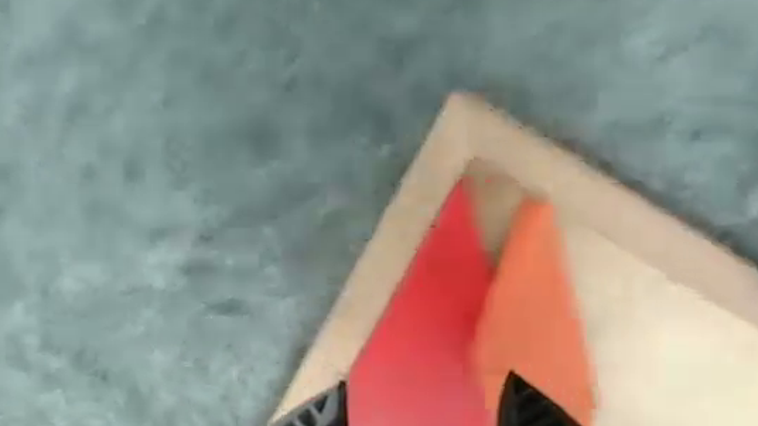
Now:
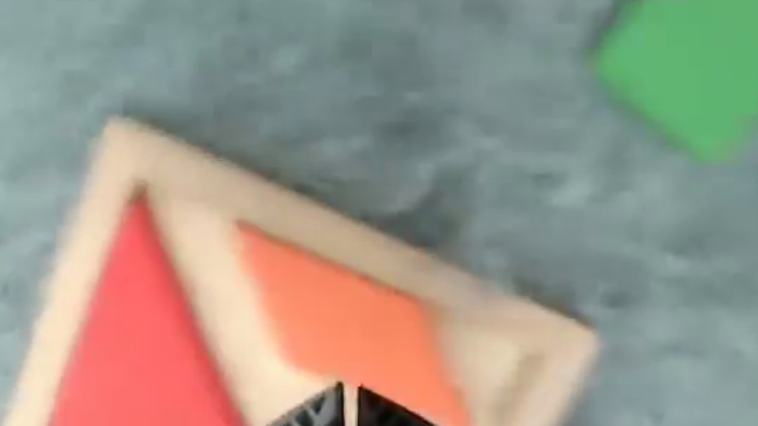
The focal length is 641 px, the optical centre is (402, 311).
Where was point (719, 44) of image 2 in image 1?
out of view
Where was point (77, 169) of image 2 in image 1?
[430, 140]
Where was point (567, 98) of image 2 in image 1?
out of view
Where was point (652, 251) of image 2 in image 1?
out of view
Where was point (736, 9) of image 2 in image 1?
out of view
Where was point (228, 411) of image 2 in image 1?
hidden
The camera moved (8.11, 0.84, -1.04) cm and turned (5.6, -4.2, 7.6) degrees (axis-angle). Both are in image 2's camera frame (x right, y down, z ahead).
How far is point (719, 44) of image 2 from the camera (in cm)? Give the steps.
Same point in image 1: out of view, so can't triangulate
Estimated depth ≈ 11.4 cm
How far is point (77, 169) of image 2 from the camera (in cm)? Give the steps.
Same point in image 1: (430, 140)
Lens distortion: small
Without the rotation = (430, 140) rotated by (-5.6, 4.2, -7.6) degrees = (458, 200)
Disparity in x = 458 - 77 = 381 px
Pixels from centre = 458 - 402 = 56 px
Depth = (focal length × move right - pixels from centre × move ahead) / disparity = (641 × 8.11 - 56 × (-1.04)) / 381 = (5198.51 - (-58.24)) / 381 = 5256.75 / 381 = 13.8 cm
